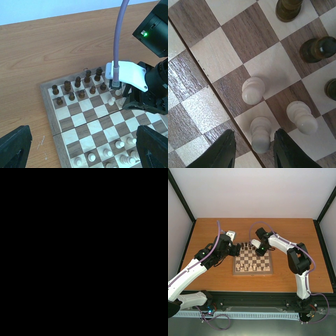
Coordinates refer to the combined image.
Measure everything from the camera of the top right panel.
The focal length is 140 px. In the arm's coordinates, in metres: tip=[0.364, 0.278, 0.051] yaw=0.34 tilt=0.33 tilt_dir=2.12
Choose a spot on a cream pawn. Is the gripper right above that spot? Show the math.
Cream pawn: at (260, 138)
Going straight down, the gripper lands at: (254, 135)
Offset right in the picture ≈ 0.005 m
Offset up in the picture ≈ 0.005 m (as if seen from straight overhead; perspective puts the point's pixel below the landing spot)
Picture right, in the arm's axes = (cos(yaw), sin(yaw)) = (cos(0.34), sin(0.34)) = (0.943, 0.333)
Picture up, in the arm's axes = (-sin(yaw), cos(yaw)) = (-0.333, 0.943)
Move = offset right × picture right + offset up × picture up = 0.005 × (0.943, 0.333) + 0.005 × (-0.333, 0.943) = (0.003, 0.006) m
New position = tip + move = (0.364, 0.278) + (0.003, 0.006) = (0.367, 0.284) m
Distance to move = √(0.003² + 0.006²) = 0.007 m
Lined up (within 0.02 m)? 0.007 < 0.02, so yes
